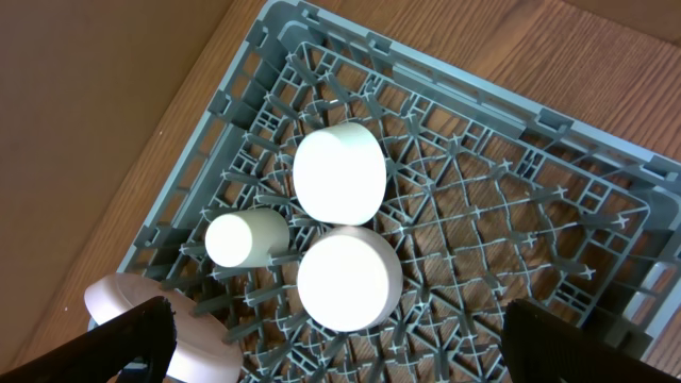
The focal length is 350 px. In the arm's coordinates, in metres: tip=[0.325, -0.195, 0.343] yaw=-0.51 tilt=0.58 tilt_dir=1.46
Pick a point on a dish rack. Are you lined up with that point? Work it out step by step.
Dish rack: pixel (500, 245)
Where the gripper would land: (407, 245)
Offset right in the image ≈ 0.106 m
Offset up in the image ≈ 0.002 m
Image right, in the arm's axes = (cos(yaw), sin(yaw)) = (cos(-0.51), sin(-0.51)) = (0.873, -0.488)
Image up, in the arm's axes = (-sin(yaw), cos(yaw)) = (0.488, 0.873)
Move = offset right × image right + offset up × image up = 0.106 × (0.873, -0.488) + 0.002 × (0.488, 0.873) = (0.094, -0.050) m
Target = tip + move = (0.325, -0.195) + (0.094, -0.050) = (0.419, -0.245) m
Distance to move = √(0.094² + (-0.050)²) = 0.106 m
Lined up (within 0.02 m)? 0.106 ≥ 0.02, so no
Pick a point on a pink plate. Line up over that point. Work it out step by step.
Pink plate: pixel (208, 356)
Where the gripper would land: (407, 245)
Offset right in the image ≈ -0.178 m
Offset up in the image ≈ -0.100 m
Image right, in the arm's axes = (cos(yaw), sin(yaw)) = (cos(-0.51), sin(-0.51)) = (0.873, -0.488)
Image up, in the arm's axes = (-sin(yaw), cos(yaw)) = (0.488, 0.873)
Move = offset right × image right + offset up × image up = -0.178 × (0.873, -0.488) + (-0.100) × (0.488, 0.873) = (-0.204, 0.000) m
Target = tip + move = (0.325, -0.195) + (-0.204, 0.000) = (0.121, -0.195) m
Distance to move = √((-0.204)² + 0.000²) = 0.204 m
Already lined up (within 0.02 m)? 0.204 ≥ 0.02, so no
